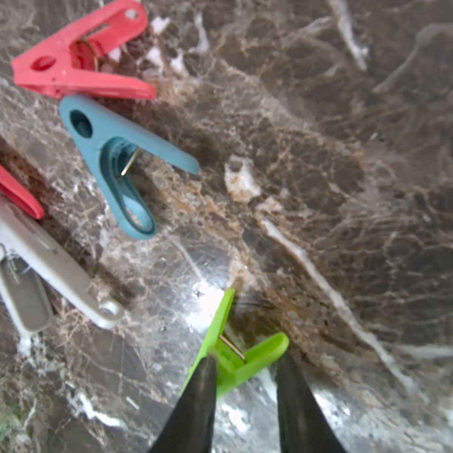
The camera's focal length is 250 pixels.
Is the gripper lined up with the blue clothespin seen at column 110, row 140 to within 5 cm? no
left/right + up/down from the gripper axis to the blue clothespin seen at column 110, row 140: left: 4.9 cm / up: 7.3 cm
